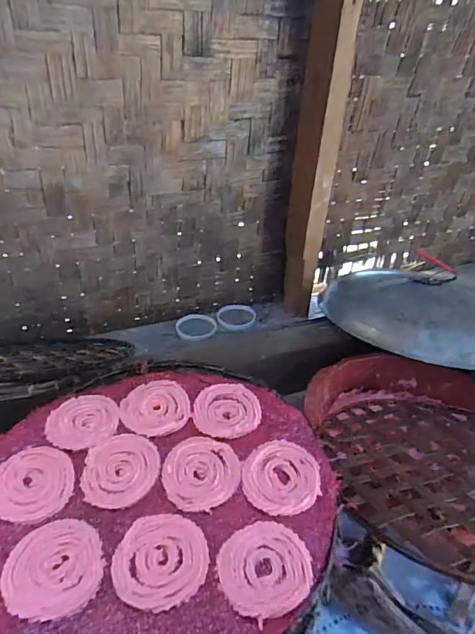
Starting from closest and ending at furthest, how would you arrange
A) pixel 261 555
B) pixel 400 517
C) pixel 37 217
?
pixel 261 555, pixel 400 517, pixel 37 217

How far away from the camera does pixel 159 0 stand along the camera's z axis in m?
0.627

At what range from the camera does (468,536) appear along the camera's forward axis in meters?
0.494

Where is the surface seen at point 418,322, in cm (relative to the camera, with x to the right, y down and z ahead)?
(32.6, 1.1, 77.8)

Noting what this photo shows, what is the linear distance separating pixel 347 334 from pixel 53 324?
600mm

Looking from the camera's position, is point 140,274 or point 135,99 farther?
point 140,274

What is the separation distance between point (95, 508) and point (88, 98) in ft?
1.895

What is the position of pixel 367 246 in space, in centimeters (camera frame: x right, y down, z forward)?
(33.3, -18.1, 110.6)

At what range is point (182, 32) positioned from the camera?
2.163 ft

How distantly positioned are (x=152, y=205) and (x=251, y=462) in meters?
0.527

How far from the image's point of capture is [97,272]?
851 millimetres

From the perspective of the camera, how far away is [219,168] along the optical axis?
2.666 feet

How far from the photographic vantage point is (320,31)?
0.694m

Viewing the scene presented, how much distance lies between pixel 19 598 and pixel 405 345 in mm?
656

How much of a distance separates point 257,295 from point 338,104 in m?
0.440

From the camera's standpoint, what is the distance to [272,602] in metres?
0.363

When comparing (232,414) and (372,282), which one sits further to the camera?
(372,282)

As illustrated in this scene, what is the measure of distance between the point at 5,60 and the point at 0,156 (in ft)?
0.444

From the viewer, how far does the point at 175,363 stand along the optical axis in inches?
23.63

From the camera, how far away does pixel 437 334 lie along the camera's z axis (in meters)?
0.777

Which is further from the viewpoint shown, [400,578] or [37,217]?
[37,217]

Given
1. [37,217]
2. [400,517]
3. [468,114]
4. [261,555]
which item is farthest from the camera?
[468,114]

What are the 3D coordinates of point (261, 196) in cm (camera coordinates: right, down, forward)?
(4.9, -24.8, 88.7)
